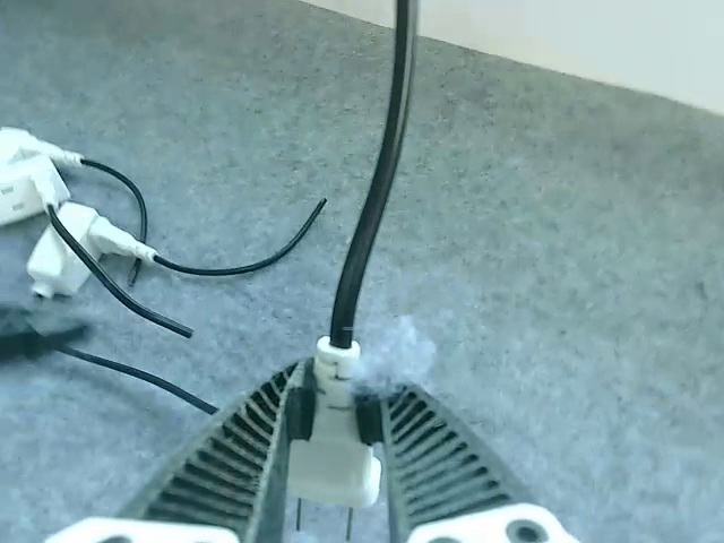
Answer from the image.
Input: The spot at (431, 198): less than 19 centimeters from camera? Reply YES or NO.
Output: NO
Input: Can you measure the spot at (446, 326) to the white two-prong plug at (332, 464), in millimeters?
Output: 157 millimeters
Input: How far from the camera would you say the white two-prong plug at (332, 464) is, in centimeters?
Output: 12.9 centimeters
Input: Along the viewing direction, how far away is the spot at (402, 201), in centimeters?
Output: 32.6 centimeters
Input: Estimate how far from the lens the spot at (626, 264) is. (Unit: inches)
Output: 11.5 inches
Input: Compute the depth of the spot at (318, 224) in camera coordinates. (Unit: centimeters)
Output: 32.0 centimeters
